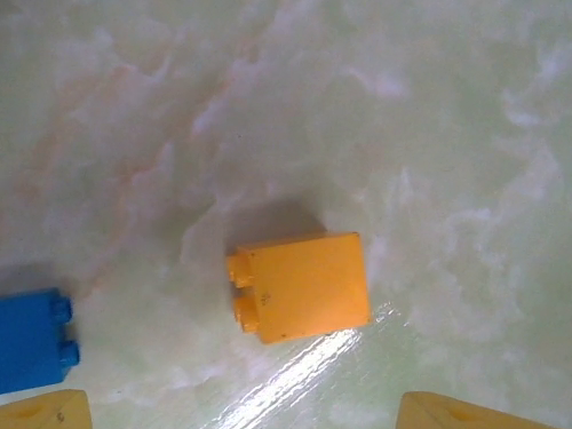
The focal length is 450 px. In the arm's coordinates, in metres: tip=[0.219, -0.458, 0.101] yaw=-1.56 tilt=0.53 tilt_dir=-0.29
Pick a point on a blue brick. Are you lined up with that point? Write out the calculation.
Blue brick: pixel (2, 344)
Where the gripper would land: (208, 319)
Gap right in the image ~ -0.071 m
Gap up in the image ~ -0.005 m
Image right, in the arm's axes = (cos(yaw), sin(yaw)) = (cos(-1.56), sin(-1.56)) = (0.011, -1.000)
Image up, in the arm's axes = (-sin(yaw), cos(yaw)) = (1.000, 0.011)
Move = gap right * image right + gap up * image up = -0.071 * (0.011, -1.000) + (-0.005) * (1.000, 0.011) = (-0.006, 0.071) m
Goal = tip + move = (0.219, -0.458) + (-0.006, 0.071) = (0.213, -0.387) m
Length of the move = sqrt((-0.006)**2 + 0.071**2) = 0.071 m
Lined up (within 0.02 m)? 0.071 >= 0.02, so no
